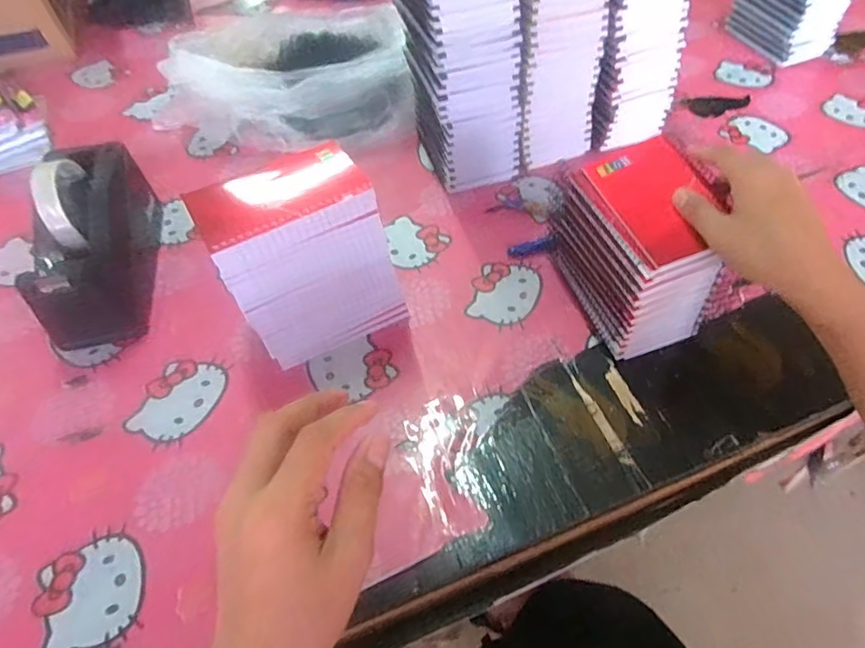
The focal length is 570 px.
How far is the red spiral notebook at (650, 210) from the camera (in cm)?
47.7
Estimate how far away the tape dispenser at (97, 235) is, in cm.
55.7
